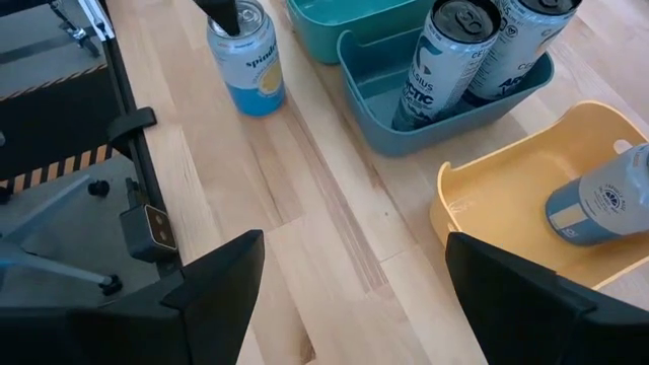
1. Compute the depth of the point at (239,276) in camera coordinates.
It's 3.2 in away.
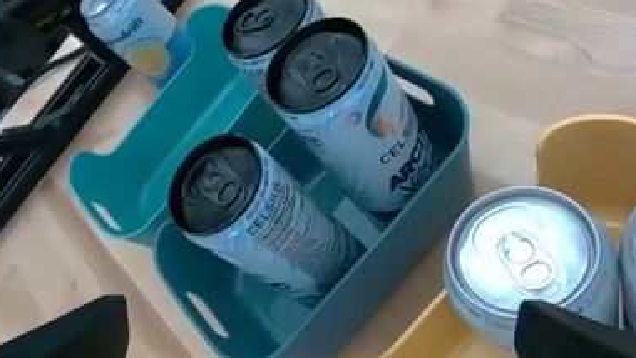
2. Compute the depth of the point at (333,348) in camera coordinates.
It's 13.4 in away.
